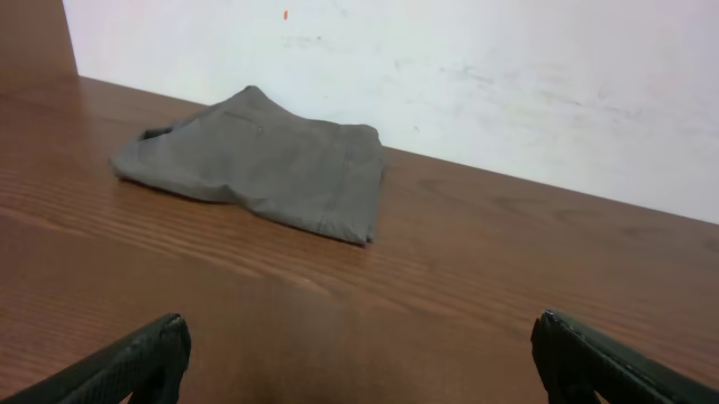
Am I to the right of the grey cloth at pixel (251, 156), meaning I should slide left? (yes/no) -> yes
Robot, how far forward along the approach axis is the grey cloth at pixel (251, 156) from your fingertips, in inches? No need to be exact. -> around 13 inches
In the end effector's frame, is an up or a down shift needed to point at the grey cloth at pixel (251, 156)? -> down
